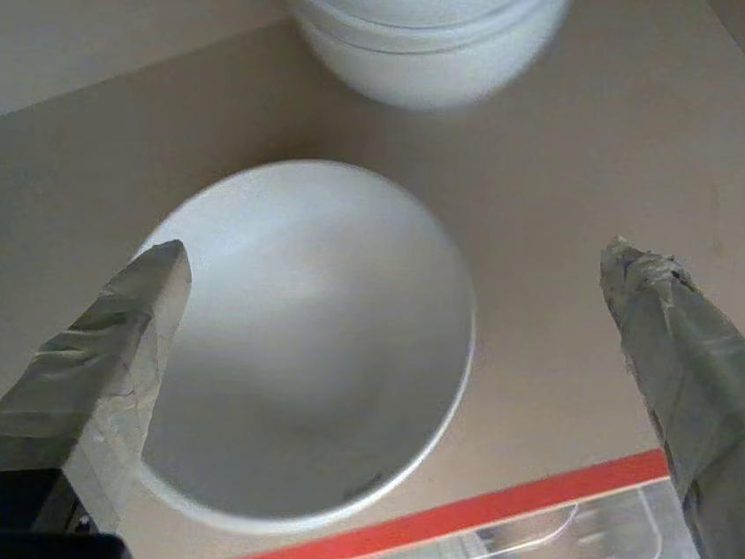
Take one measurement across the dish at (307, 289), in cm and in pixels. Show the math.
Physical size ≈ 11.7 cm
Edges: (306, 530), (309, 160)
Apparent size = √((309 − 306)² + (530 − 160)²) = 370 px
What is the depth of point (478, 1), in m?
0.176
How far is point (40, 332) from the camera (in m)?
0.260
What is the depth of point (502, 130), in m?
0.255
